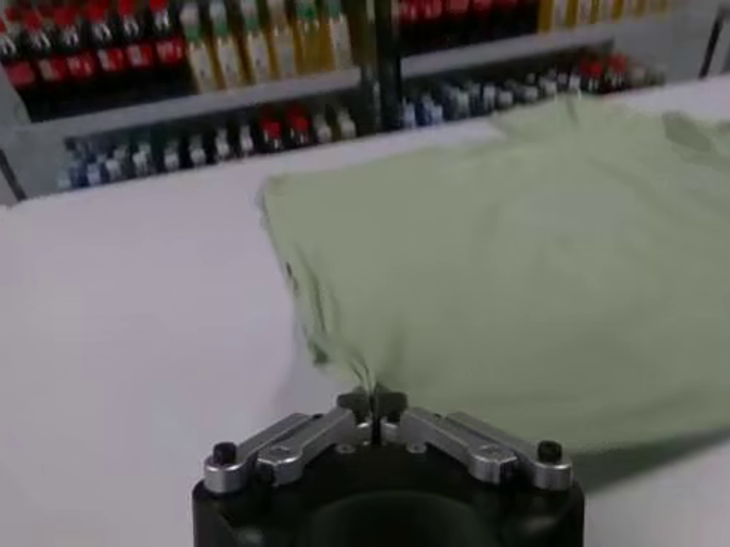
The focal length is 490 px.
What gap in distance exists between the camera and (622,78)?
1506 mm

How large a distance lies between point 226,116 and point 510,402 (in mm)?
1416

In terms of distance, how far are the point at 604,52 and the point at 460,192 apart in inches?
54.90

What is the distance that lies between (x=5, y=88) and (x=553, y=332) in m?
1.40

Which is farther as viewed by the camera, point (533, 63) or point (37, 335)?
point (533, 63)

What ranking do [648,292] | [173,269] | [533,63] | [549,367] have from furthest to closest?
1. [533,63]
2. [173,269]
3. [648,292]
4. [549,367]

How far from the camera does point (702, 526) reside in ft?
0.82

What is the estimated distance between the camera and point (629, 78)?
5.007 ft

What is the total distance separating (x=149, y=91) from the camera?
4.053 feet

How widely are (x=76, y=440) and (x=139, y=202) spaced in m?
0.35

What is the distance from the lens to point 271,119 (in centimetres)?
140.5

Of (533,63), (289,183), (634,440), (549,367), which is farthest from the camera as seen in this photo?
(533,63)

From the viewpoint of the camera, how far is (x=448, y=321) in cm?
38.2

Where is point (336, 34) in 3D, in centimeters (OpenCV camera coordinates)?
(-7.4, -61.5, 126.9)

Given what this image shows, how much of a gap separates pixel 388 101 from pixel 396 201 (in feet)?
2.69

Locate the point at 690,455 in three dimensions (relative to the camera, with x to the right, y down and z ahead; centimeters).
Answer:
(18.2, 10.2, 28.0)

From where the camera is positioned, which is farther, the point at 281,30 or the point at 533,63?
the point at 533,63

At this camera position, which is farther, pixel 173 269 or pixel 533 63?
pixel 533 63

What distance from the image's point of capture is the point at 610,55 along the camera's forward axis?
1.60m

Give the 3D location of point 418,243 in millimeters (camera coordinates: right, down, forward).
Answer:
(51, -29, 477)

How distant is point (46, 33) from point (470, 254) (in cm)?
120.2

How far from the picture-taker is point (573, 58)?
1.61 m

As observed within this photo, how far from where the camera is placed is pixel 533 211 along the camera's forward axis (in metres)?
0.51
